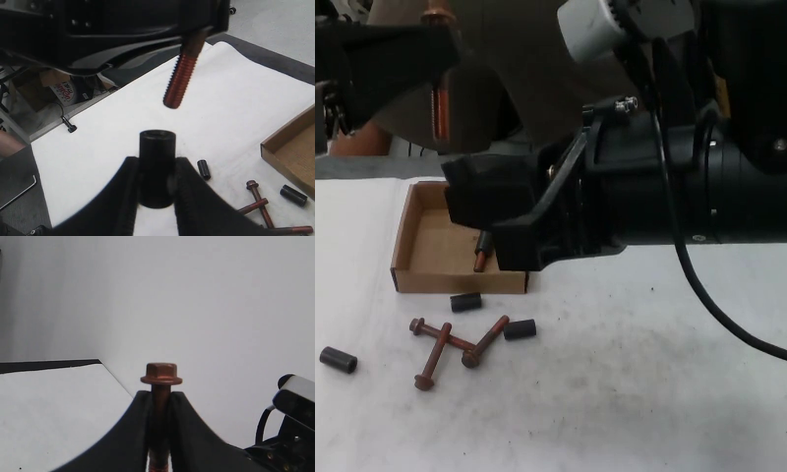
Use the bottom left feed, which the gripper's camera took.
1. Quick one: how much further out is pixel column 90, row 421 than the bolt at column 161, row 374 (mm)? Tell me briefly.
513 mm, approximately.
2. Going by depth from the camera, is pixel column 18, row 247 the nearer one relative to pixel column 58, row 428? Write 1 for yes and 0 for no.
0
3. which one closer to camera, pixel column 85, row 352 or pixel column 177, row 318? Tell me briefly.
Looks like pixel column 177, row 318.
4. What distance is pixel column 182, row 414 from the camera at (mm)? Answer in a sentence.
It's 92 mm away.
